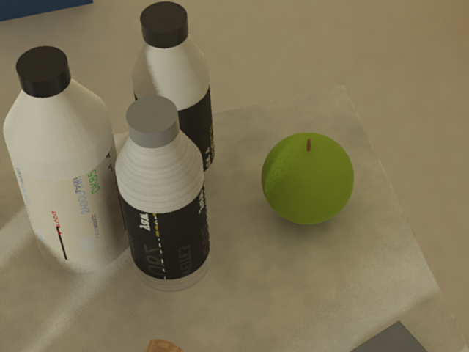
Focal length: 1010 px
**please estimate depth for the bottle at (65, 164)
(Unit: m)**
0.60 meters.

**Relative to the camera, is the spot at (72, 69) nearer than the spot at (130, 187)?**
No.

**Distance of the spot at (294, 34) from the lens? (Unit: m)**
2.00 meters.

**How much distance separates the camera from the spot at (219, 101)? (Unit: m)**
1.89 meters.

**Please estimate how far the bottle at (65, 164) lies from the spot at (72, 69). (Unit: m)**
1.39 meters.

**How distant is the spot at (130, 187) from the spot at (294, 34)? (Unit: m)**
1.44 meters.

